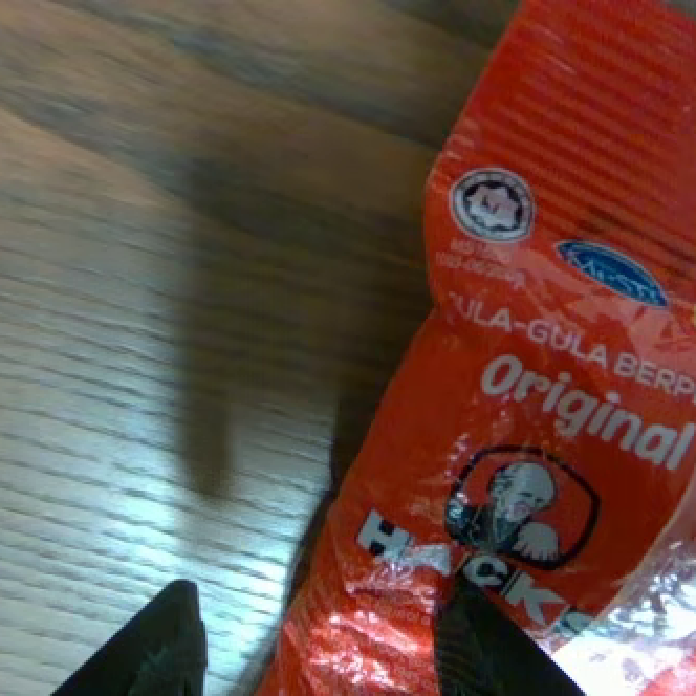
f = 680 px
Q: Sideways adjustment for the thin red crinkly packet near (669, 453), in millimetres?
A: 47 mm right
